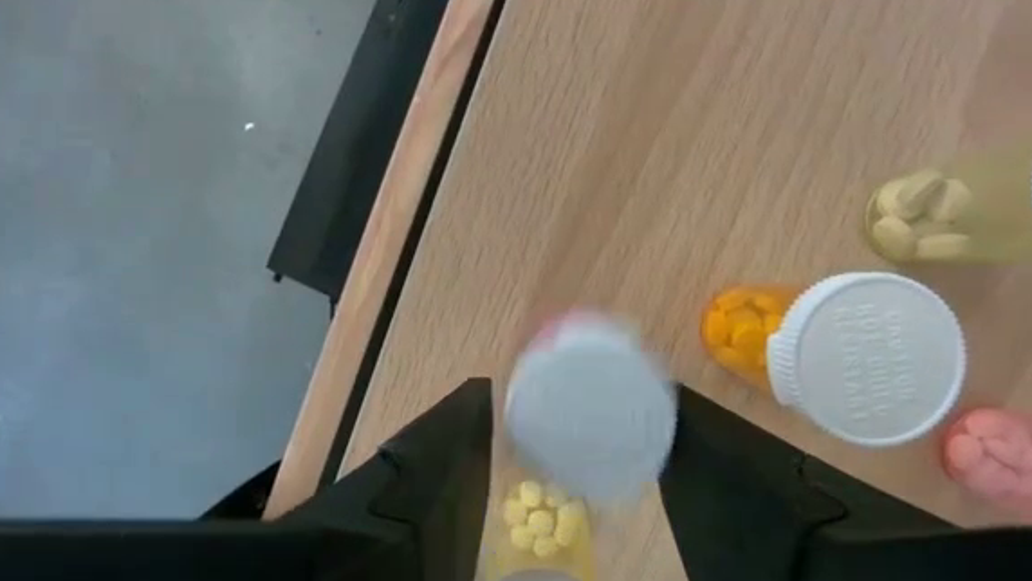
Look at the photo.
| the cap at (x=868, y=347) - width (meters) | 0.03 |
| the cap at (x=868, y=347) depth (meters) | 0.09 |
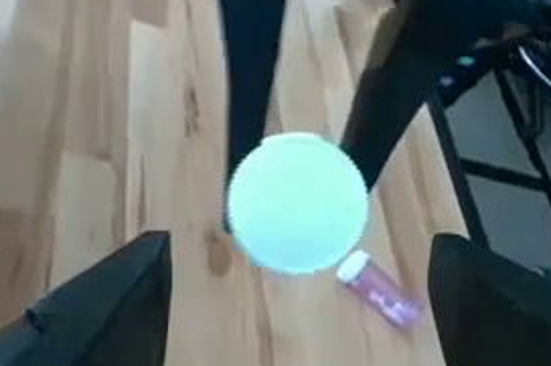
| the white cap at (x=296, y=193) depth (meters) | 0.12 |
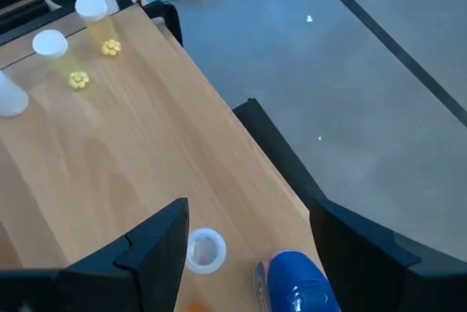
| the cap at (x=50, y=44) depth (meters) | 0.24 |
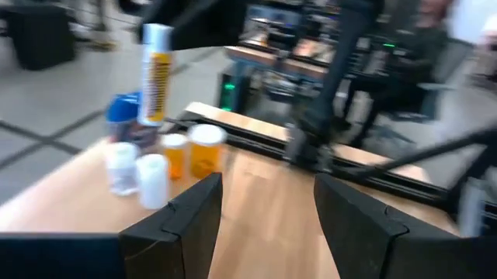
| the yellow white-capped bottle at (x=154, y=92) depth (meters) | 0.18 |
